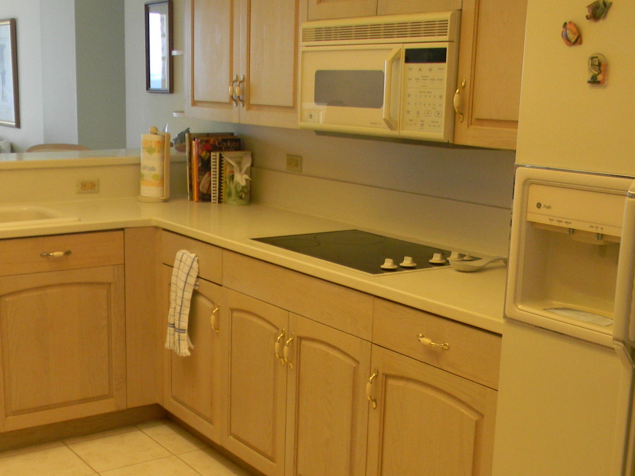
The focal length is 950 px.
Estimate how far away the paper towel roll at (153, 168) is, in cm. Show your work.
Edge pixels: (155, 127), (154, 201)
Real span ≈ 34.7 cm
Span in pixels = √((155 − 154)² + (201 − 127)²) = 74 px
Distance = focal length × real span ÷ span in pixels = 950 × 34.7 ÷ 74 = 445.5 cm
